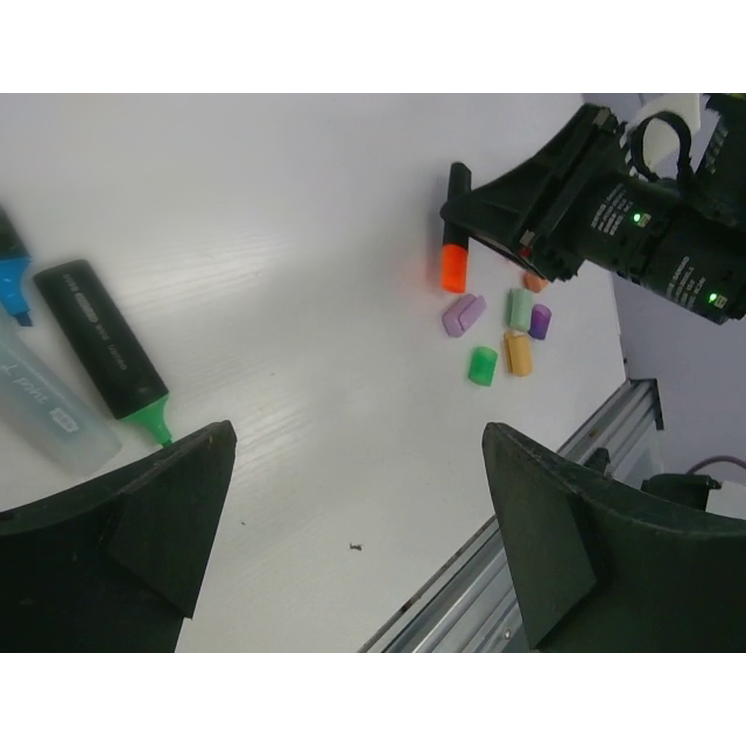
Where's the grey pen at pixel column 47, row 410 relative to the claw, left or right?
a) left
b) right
a
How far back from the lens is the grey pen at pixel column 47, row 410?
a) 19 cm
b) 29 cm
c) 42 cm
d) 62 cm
a
